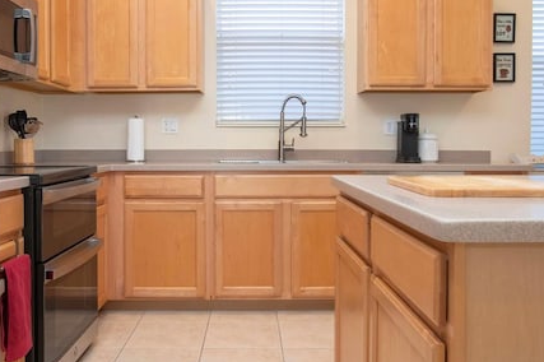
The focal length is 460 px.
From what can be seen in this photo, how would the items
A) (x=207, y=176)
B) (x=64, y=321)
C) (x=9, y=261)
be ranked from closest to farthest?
(x=9, y=261)
(x=64, y=321)
(x=207, y=176)

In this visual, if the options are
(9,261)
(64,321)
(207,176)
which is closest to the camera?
(9,261)

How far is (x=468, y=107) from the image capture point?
132 inches

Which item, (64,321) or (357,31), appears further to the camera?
(357,31)

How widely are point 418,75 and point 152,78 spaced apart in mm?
1780

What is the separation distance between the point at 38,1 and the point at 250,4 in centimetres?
144

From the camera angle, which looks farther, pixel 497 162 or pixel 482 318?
pixel 497 162

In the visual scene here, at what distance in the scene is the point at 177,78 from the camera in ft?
9.88

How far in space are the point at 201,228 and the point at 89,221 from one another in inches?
28.5

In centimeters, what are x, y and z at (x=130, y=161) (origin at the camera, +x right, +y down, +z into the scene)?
(-100, -14, 322)

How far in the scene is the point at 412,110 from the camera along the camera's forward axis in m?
3.35

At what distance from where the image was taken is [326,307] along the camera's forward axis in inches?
115

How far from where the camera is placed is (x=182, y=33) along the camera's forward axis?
297 cm

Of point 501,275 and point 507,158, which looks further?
point 507,158

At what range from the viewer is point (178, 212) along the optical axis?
111 inches

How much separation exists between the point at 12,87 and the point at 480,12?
306cm

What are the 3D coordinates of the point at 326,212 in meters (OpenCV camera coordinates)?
(0.34, 0.19, 2.84)

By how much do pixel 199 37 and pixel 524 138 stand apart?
8.11 ft

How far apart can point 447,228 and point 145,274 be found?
2.39m

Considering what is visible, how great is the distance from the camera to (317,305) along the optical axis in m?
2.92

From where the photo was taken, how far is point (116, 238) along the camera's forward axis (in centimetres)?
281

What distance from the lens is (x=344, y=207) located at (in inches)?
61.9

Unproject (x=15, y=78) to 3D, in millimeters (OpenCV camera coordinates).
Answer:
(-1346, -540, 2358)
